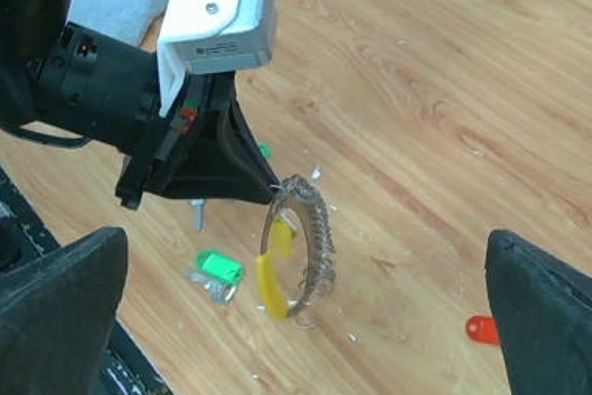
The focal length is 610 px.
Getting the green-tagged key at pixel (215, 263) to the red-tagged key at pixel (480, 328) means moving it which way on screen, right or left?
right

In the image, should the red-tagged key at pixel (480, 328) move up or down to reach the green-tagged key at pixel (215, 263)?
up

